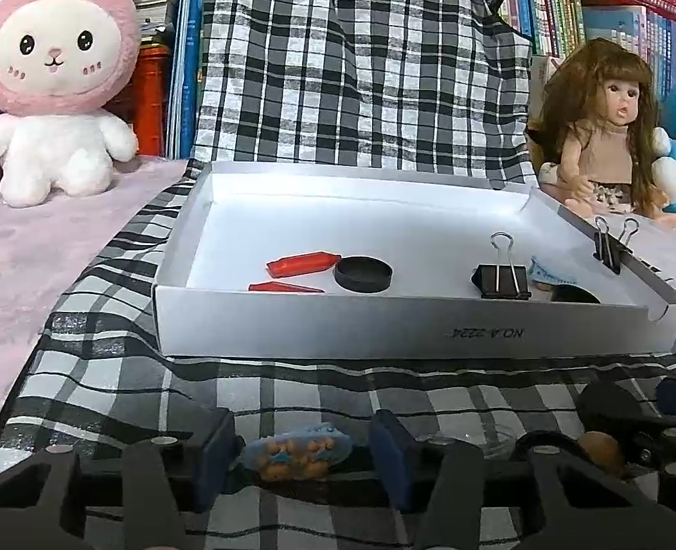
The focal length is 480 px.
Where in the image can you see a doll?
(605,137)

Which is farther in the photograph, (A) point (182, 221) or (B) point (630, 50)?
(B) point (630, 50)

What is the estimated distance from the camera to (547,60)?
0.574m

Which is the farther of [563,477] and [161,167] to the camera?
[161,167]

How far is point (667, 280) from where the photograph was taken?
1.081ft

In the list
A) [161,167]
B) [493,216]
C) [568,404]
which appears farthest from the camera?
[161,167]

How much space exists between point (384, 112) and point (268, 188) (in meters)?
0.197

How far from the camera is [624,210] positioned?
536 mm

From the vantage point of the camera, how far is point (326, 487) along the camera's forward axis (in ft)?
0.489

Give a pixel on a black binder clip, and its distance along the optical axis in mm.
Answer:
[501, 278], 282 mm

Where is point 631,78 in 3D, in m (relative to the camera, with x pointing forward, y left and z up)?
(0.476, -0.365, 0.245)

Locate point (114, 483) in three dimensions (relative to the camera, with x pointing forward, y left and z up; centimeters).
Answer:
(8.0, 4.4, -4.1)

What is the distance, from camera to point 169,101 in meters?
0.518

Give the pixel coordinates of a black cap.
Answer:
(363,275)

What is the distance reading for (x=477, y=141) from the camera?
535mm

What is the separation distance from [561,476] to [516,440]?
100 millimetres

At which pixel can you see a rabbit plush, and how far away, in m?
[58,73], 0.354 m

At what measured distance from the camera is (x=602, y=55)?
18.91 inches

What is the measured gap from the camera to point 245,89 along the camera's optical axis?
0.479 metres

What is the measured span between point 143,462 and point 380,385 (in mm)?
133

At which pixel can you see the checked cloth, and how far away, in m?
(283,388), 0.193 m

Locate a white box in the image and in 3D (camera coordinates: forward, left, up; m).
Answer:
[411,330], at (0.212, -0.033, -0.024)

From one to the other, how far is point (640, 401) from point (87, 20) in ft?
1.635
